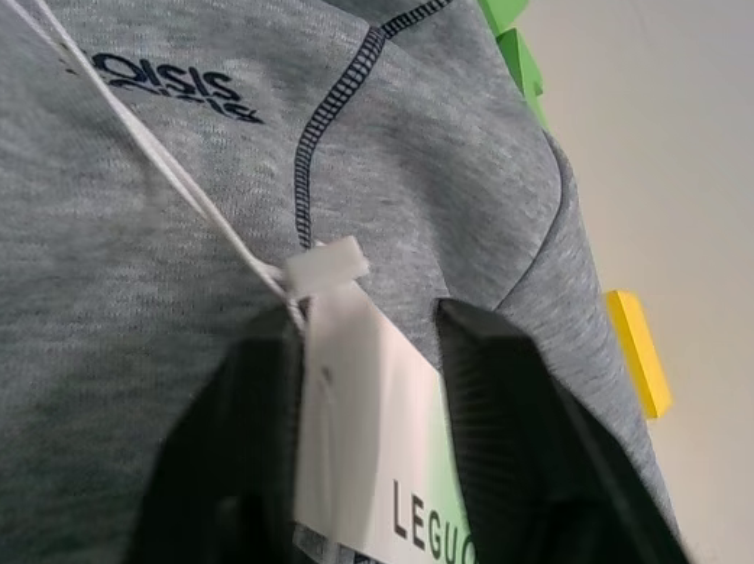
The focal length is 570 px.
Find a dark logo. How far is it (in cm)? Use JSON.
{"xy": [170, 81], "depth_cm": 12.3}
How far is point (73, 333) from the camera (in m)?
0.092
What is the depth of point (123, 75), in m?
0.117
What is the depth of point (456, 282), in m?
0.165
